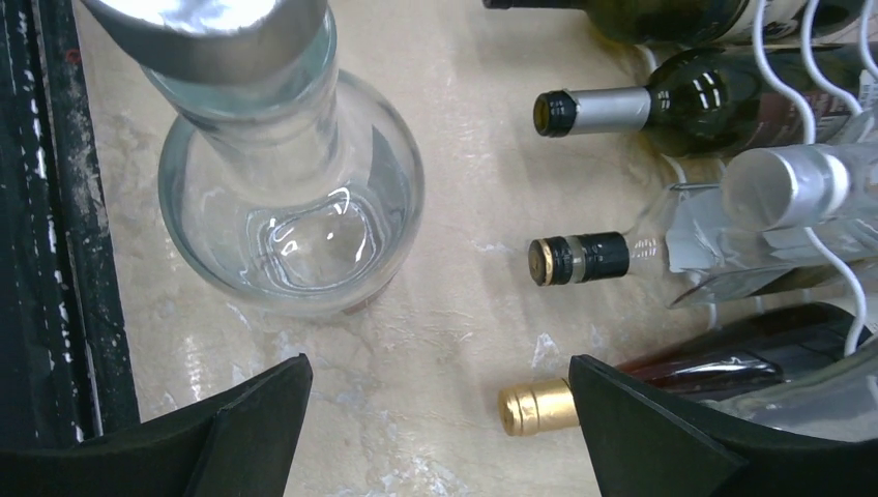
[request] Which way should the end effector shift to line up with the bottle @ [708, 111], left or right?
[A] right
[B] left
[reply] A
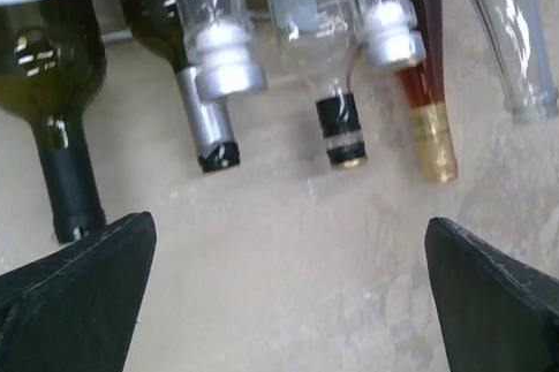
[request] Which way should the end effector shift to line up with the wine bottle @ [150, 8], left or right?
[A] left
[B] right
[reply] A
